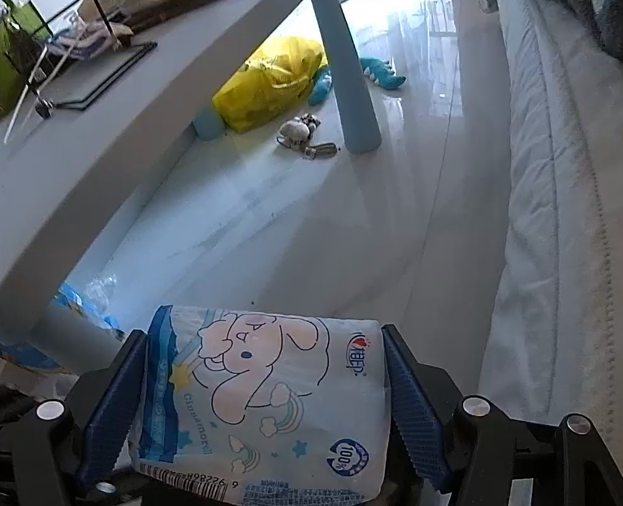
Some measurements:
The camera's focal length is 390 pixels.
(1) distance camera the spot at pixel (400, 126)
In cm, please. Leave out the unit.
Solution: 85.9
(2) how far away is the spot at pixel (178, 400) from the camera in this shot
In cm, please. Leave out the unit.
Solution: 9.5
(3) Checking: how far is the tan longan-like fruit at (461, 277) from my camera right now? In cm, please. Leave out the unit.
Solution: not found
